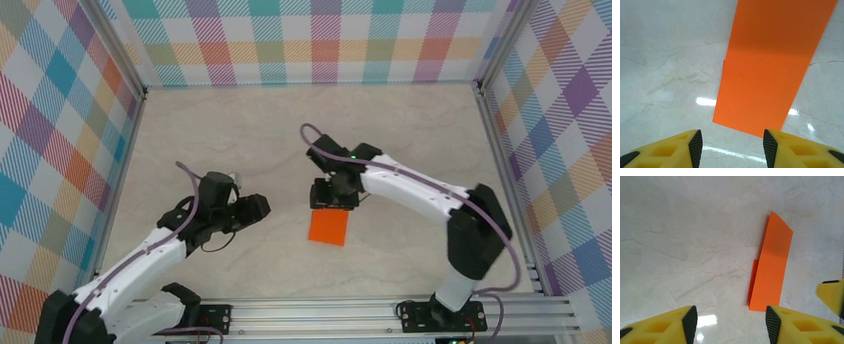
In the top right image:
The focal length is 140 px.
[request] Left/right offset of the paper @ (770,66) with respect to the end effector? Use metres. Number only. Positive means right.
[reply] 0.048
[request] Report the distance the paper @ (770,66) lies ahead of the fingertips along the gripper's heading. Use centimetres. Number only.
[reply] 9.4
